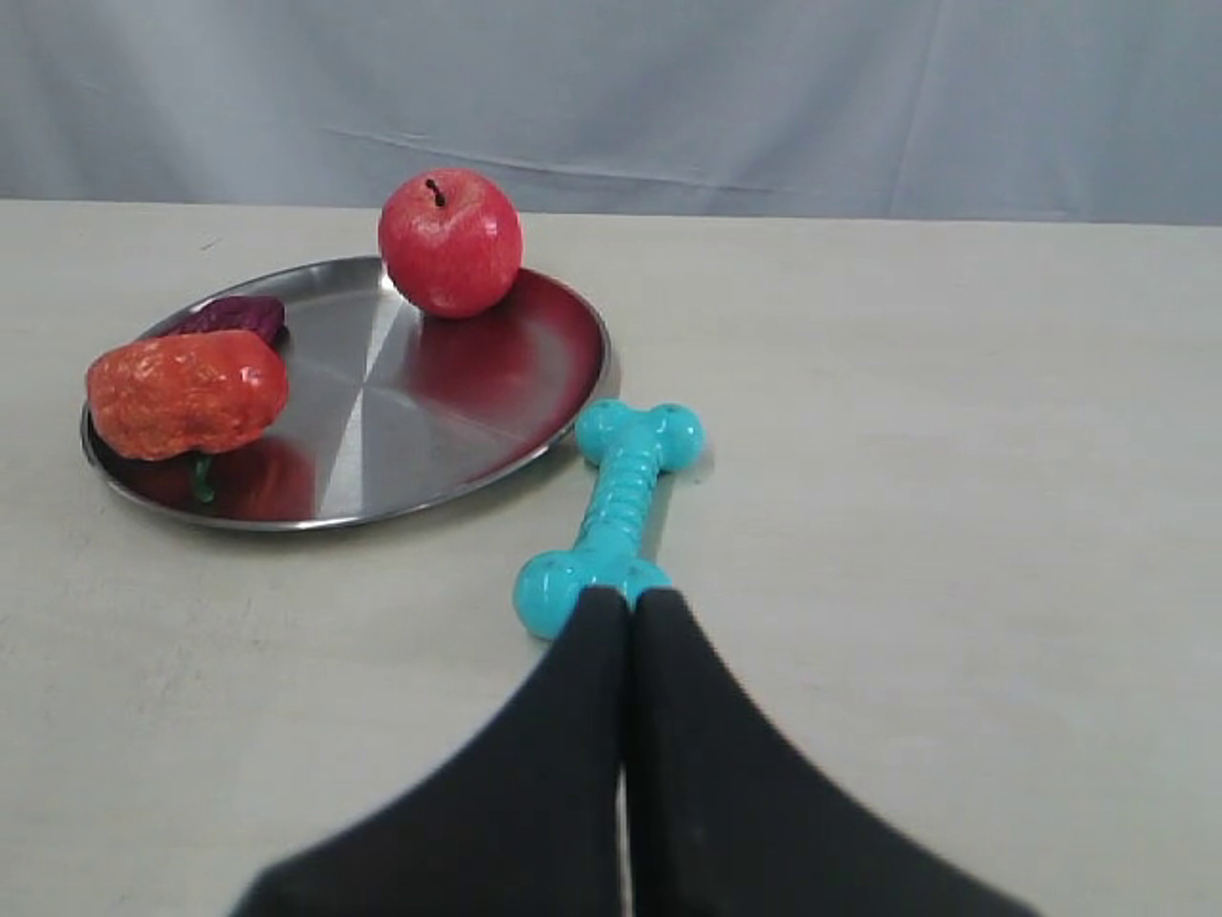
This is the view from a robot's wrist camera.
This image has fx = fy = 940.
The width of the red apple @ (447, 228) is 80 millimeters.
